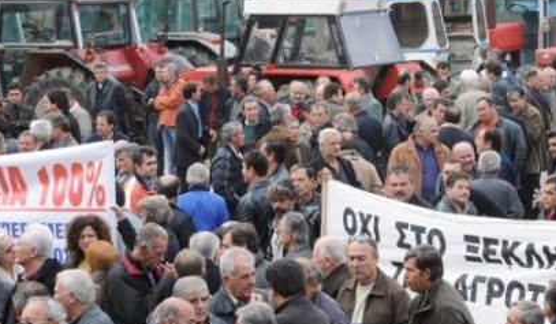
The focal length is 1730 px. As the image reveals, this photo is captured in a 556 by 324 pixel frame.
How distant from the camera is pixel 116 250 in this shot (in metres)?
10.7

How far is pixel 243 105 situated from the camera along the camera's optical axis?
54.2 feet

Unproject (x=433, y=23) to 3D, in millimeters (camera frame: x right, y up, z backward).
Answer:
(2305, 2044, -25555)

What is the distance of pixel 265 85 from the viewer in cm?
1709

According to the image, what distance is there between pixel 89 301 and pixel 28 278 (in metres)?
1.23

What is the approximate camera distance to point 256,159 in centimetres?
1236

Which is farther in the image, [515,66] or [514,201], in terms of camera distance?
[515,66]

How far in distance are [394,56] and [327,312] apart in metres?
13.0

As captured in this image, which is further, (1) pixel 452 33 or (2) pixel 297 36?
(1) pixel 452 33

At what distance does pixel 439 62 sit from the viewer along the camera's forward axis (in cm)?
2447

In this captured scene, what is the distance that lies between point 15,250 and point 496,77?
9786 millimetres

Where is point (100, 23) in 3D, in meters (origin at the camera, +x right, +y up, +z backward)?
(-2.52, 1.96, -24.66)

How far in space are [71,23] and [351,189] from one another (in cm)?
1336

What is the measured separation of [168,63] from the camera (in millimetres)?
20240

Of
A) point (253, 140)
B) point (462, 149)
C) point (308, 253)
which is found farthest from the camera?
point (253, 140)

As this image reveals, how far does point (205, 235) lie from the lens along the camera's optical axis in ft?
33.6

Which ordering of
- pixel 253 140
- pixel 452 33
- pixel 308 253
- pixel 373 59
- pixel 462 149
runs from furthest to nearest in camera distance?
pixel 452 33 → pixel 373 59 → pixel 253 140 → pixel 462 149 → pixel 308 253

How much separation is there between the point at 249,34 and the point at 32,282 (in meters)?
12.9

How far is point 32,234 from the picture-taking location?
1025 centimetres

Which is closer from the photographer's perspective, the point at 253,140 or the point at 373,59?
the point at 253,140

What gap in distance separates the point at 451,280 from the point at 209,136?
9187mm

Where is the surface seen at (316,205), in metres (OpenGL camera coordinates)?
(0.27, -0.31, -12.25)

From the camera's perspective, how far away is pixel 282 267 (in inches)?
348
